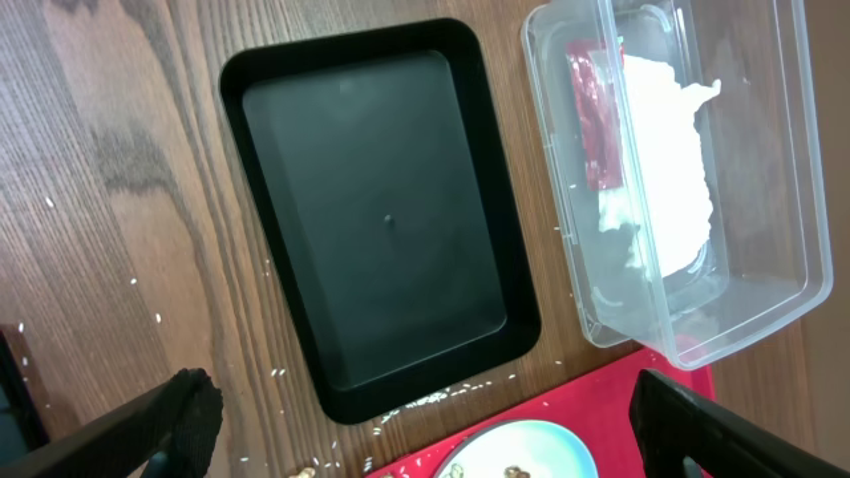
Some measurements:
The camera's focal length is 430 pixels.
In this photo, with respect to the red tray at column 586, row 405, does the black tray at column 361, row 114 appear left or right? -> Left.
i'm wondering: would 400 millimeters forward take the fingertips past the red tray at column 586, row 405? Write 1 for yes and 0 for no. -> 1
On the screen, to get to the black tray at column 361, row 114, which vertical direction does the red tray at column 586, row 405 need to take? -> Up.
